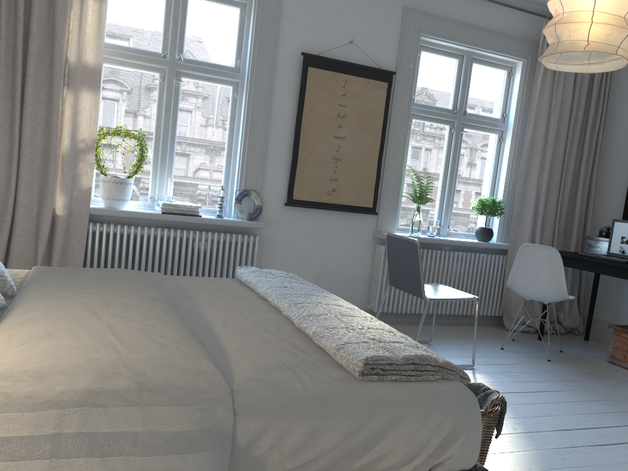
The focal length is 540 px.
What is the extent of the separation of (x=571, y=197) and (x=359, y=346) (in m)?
4.05

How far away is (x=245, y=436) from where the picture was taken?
122 centimetres

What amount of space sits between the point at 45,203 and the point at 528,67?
4.01 m

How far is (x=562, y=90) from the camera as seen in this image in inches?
181

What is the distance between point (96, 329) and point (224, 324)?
447 mm

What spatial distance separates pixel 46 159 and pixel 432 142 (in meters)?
2.99

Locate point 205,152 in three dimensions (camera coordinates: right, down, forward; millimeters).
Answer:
(-802, -686, 4008)

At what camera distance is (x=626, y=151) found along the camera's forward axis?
15.5ft

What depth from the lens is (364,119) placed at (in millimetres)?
4245

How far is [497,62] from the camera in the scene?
187 inches

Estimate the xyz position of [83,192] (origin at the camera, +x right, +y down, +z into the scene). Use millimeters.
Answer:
(-1465, -334, 3451)

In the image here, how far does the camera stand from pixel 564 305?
15.9 ft

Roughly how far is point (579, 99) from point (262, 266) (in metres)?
3.13

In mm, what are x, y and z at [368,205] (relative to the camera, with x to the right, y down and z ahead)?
(439, -323, 4353)

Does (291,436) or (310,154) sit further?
(310,154)

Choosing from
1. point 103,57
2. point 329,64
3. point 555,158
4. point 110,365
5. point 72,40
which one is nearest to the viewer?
point 110,365

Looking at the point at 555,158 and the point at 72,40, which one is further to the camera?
the point at 555,158

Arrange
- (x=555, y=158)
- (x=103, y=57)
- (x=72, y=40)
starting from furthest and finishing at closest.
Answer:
1. (x=555, y=158)
2. (x=103, y=57)
3. (x=72, y=40)

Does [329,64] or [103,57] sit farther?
[329,64]

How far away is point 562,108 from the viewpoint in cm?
467

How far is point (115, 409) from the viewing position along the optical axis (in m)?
1.13

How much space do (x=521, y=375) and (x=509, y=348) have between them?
0.69 meters

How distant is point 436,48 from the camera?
14.9 ft
